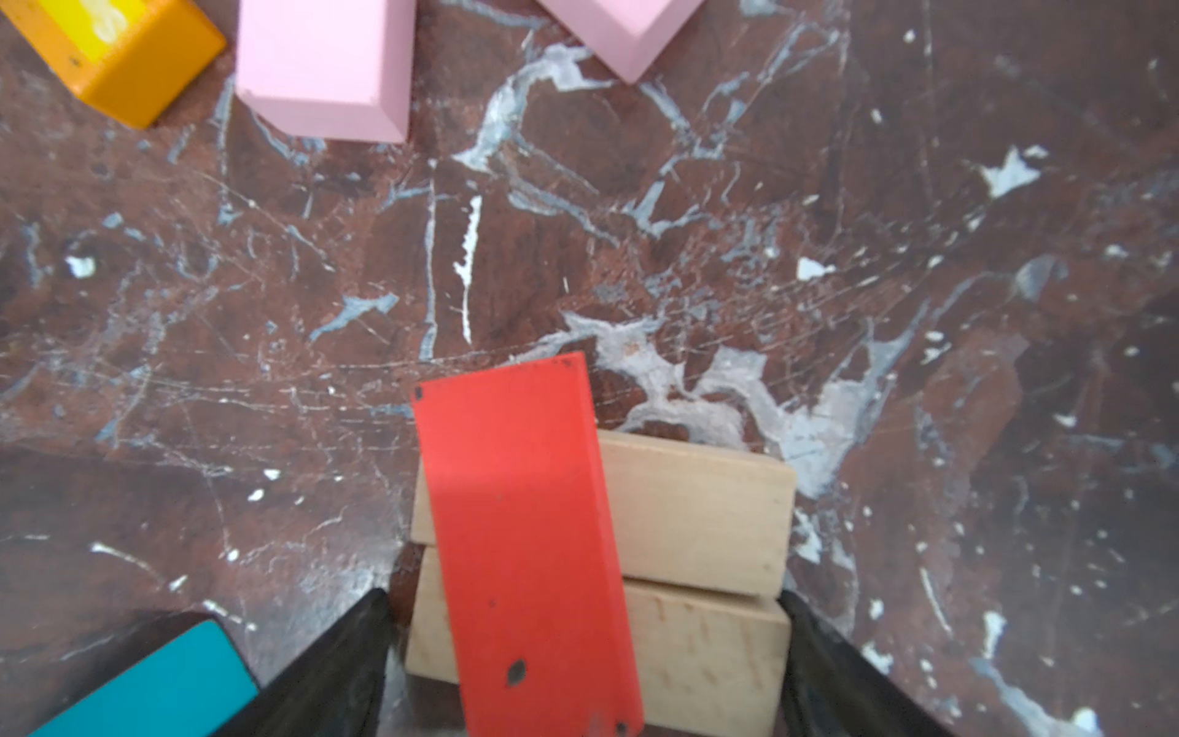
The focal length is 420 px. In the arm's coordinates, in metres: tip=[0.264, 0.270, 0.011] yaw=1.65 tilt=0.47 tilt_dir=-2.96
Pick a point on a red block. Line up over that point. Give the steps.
Red block: at (530, 536)
Where the gripper would land: (570, 609)
Offset right in the image ≈ -0.005 m
Offset up in the image ≈ 0.024 m
Image right, in the arm's axes = (cos(yaw), sin(yaw)) = (cos(1.65), sin(1.65)) = (-0.079, 0.997)
Image up, in the arm's axes = (-sin(yaw), cos(yaw)) = (-0.997, -0.079)
Move = offset right × image right + offset up × image up = -0.005 × (-0.079, 0.997) + 0.024 × (-0.997, -0.079) = (-0.024, -0.007) m
Goal = tip + move = (0.264, 0.270) + (-0.024, -0.007) = (0.240, 0.263) m
Length of the move = √((-0.024)² + (-0.007)²) = 0.025 m
Lined up to begin with (within 0.02 m)? 0.025 ≥ 0.02, so no
